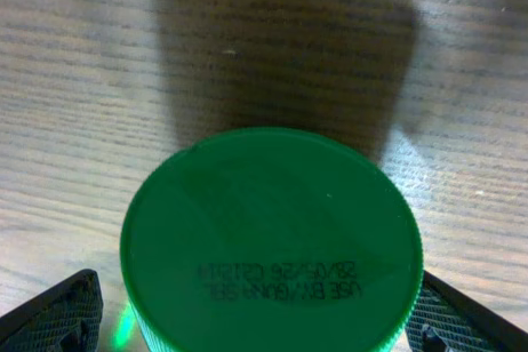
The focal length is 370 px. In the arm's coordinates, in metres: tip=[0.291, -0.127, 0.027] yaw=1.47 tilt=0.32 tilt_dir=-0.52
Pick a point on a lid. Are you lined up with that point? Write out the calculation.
Lid: pixel (271, 247)
Spot straight below the gripper: (263, 180)
Offset right in the image ≈ 0.006 m
Offset up in the image ≈ 0.025 m (measured parallel to the ground, though from here the point appears below the landing spot)
Image right, in the arm's axes = (cos(yaw), sin(yaw)) = (cos(1.47), sin(1.47)) = (0.101, 0.995)
Image up, in the arm's axes = (-sin(yaw), cos(yaw)) = (-0.995, 0.101)
Move = offset right × image right + offset up × image up = 0.006 × (0.101, 0.995) + 0.025 × (-0.995, 0.101) = (-0.024, 0.008) m
New position = tip + move = (0.291, -0.127) + (-0.024, 0.008) = (0.267, -0.119) m
Length of the move = √((-0.024)² + 0.008²) = 0.025 m
Lined up (within 0.02 m)? 0.025 ≥ 0.02, so no
